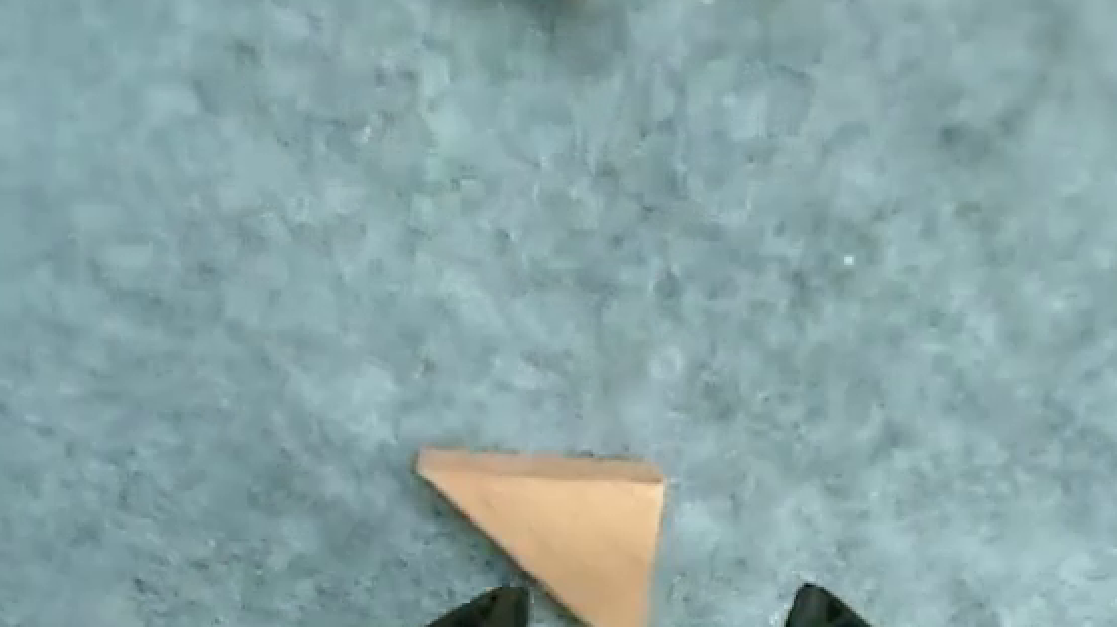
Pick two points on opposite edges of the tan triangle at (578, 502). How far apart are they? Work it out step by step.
Real size ≈ 2.1 cm
Endpoints: (520, 566), (618, 459)
Size in the image = √((618 − 520)² + (566 − 459)²) = 145 px
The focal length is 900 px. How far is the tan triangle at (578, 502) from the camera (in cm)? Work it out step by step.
Distance from the camera = focal length × real size / size in the image = 900 × 2.1 / 145 = 13.0 cm
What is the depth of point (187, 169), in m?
0.12
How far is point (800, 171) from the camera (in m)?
0.12
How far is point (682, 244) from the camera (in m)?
0.12
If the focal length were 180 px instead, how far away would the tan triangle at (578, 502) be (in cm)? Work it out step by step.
Distance from the camera = focal length × real size / size in the image = 180 × 2.1 / 145 = 2.6 cm
